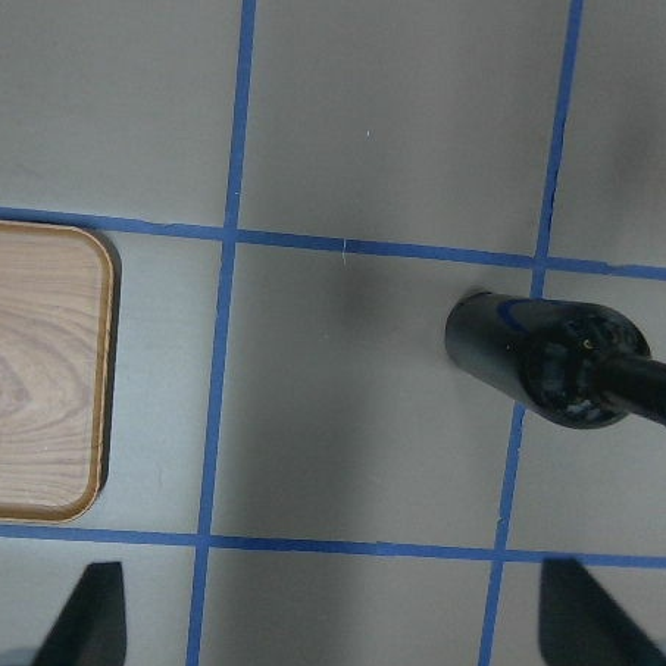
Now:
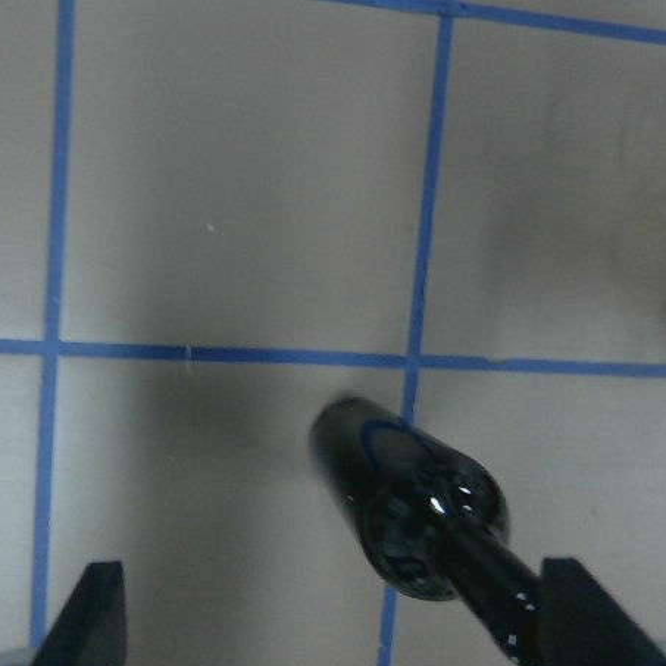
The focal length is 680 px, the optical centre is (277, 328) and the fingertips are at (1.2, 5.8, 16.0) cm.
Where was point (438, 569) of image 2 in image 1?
[599, 389]
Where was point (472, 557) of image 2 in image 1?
[631, 372]
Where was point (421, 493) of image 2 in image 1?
[574, 335]
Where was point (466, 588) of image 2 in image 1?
[629, 394]
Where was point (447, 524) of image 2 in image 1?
[601, 355]
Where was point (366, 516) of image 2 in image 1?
[525, 361]
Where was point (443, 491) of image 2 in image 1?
[594, 332]
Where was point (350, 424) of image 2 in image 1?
[487, 306]
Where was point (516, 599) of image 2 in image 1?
out of view
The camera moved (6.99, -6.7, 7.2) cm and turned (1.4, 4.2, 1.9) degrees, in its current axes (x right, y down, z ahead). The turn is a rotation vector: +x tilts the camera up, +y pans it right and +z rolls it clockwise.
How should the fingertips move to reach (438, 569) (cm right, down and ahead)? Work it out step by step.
Same point in image 1: (599, 389)
Lens distortion: small
Corrected for the turn = (599, 389) rotated by (-1.4, -4.2, -1.9) degrees = (543, 394)
Parallax in y = 394 − 569 = -175 px
Pixels from centre = 394 − 328 = 66 px
Depth = (focal length × move down − pixels from centre × move ahead) ÷ parallax = (680 × (-6.7) − 66 × 7.2) ÷ (-175) = (-4556 − 475.2) ÷ (-175) = -5031.2 ÷ (-175) = 28.7 cm
Right of the camera = (x − centre x) × depth ÷ focal length = (438 − 277) × 28.7 ÷ 680 = 6.8 cm
Down from the camera = (y − centre y) × depth ÷ focal length = (569 − 328) × 28.7 ÷ 680 = 10.2 cm
From the fingertips = (right, down, depth) − fingertips = (6.8, 10.2, 28.7) − (1.2, 5.8, 16.0) = (5.6, 4.4, 12.7) cm
Is that point where the fingertips would close? no
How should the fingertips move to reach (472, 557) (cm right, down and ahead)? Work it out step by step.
Same point in image 1: (631, 372)
Lens distortion: small
Corrected for the turn = (631, 372) rotated by (-1.4, -4.2, -1.9) degrees = (572, 376)
Parallax in y = 376 − 557 = -181 px
Pixels from centre = 376 − 328 = 48 px
Depth = (focal length × move down − pixels from centre × move ahead) ÷ parallax = (680 × (-6.7) − 48 × 7.2) ÷ (-181) = (-4556 − 345.6) ÷ (-181) = -4901.6 ÷ (-181) = 27.1 cm
Right of the camera = (x − centre x) × depth ÷ focal length = (472 − 277) × 27.1 ÷ 680 = 7.8 cm
Down from the camera = (y − centre y) × depth ÷ focal length = (557 − 328) × 27.1 ÷ 680 = 9.1 cm
From the fingertips = (right, down, depth) − fingertips = (7.8, 9.1, 27.1) − (1.2, 5.8, 16.0) = (6.6, 3.3, 11.1) cm
Is that point where the fingertips would close? no
